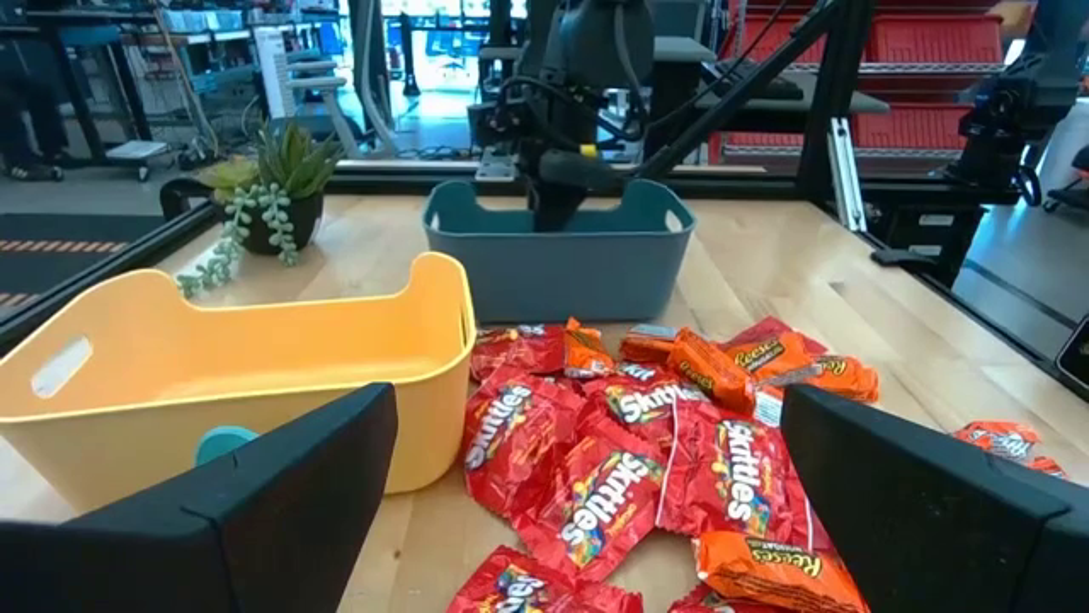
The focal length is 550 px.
How wide is the red candy packet @ (584, 528), so I know how far to open the claw? Answer in millimetres. Answer: 51 millimetres
Which would the camera see as farther away: the red candy packet @ (584, 528) or the teal bin @ (591, 271)? Answer: the teal bin
Could you tell me how far apart the yellow bin @ (145, 368) and the teal bin @ (591, 271) really are? Answer in millimetres. Answer: 288 millimetres
